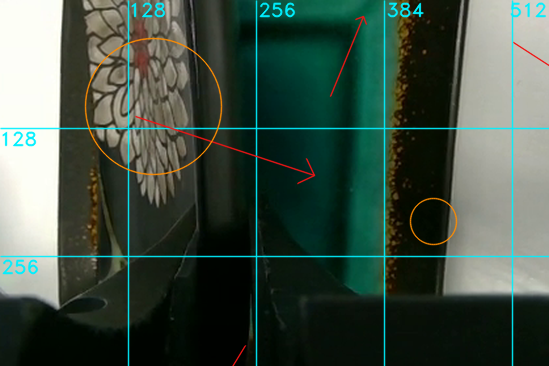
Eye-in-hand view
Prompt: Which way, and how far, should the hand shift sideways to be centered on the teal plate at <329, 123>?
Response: right by 3.4 centimeters

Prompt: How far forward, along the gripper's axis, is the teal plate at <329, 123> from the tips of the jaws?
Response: 4.8 centimeters

